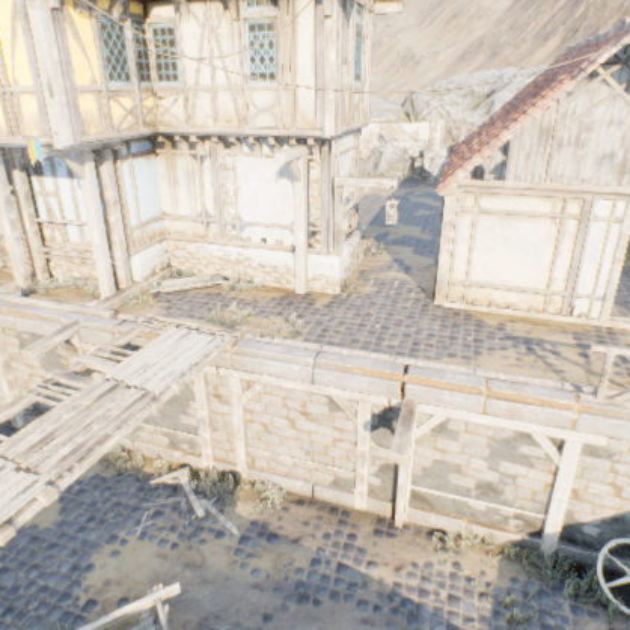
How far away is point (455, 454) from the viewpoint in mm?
9391

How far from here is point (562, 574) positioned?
9282 mm

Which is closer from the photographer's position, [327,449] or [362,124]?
[327,449]

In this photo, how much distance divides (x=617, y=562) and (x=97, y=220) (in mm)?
12451

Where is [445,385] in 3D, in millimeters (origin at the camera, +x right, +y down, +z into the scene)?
(2333, 1222, 8806)

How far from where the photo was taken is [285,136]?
1098cm

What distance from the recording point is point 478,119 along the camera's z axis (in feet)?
88.3

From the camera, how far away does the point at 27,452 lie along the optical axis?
6.93 m

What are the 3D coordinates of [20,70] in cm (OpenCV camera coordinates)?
(-557, -464, 873)

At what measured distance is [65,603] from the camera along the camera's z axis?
8771 millimetres

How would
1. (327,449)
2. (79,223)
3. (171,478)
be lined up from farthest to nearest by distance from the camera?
(79,223) > (171,478) > (327,449)

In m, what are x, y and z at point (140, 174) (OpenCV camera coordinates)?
(-4.55, -3.71, 12.29)

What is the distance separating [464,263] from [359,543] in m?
6.47

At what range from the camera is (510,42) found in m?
65.6

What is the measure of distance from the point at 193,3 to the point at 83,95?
3.30 m

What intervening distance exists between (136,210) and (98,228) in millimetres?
1461

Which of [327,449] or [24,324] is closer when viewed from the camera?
[327,449]

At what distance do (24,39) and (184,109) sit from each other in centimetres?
362

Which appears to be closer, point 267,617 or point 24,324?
point 267,617

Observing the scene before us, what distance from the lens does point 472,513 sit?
388 inches

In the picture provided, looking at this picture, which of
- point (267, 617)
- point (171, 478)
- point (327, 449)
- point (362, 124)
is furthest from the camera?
point (362, 124)

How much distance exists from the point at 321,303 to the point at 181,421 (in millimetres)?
4317

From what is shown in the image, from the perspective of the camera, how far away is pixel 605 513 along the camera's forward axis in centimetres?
895
